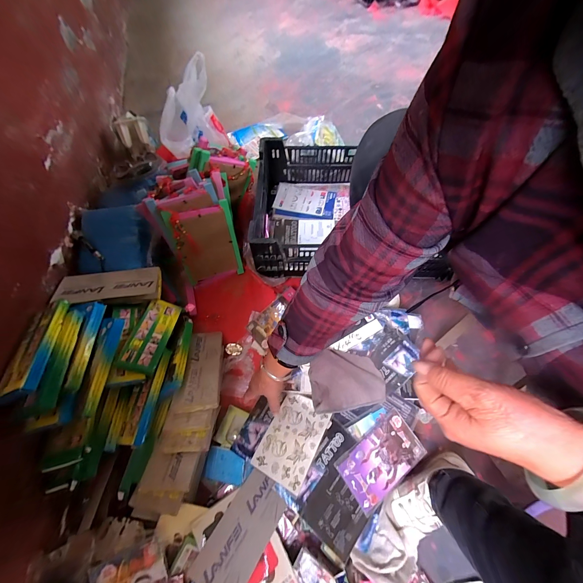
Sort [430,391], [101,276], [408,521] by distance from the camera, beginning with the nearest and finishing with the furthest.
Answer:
1. [430,391]
2. [408,521]
3. [101,276]

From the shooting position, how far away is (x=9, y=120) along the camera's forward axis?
565 mm

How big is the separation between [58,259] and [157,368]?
38.2cm

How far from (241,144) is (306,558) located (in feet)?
4.256

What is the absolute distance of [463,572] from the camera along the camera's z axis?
46.7cm

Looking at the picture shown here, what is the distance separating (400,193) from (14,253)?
0.814m

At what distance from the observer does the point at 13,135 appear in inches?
22.59

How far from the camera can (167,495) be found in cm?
44.5

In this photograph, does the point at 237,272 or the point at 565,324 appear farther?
the point at 237,272

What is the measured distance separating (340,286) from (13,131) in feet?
2.719

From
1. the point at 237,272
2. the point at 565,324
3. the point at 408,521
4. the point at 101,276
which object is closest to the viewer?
the point at 565,324

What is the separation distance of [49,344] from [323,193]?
0.803 m

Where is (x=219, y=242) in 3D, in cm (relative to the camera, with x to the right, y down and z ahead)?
(-19.3, -13.3, 67.5)

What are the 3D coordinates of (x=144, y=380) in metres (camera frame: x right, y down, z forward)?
(-0.300, 0.182, 0.514)

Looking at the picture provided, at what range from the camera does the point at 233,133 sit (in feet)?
3.595

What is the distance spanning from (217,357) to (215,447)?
18.8 centimetres

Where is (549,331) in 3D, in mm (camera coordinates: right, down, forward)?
(199, 31, 194)

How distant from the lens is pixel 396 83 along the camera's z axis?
4.156 feet

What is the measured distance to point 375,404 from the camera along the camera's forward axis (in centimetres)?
53.8

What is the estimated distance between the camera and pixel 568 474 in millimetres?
163

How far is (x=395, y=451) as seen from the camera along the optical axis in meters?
0.505

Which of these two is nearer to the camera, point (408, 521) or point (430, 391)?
point (430, 391)

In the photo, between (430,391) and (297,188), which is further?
(297,188)
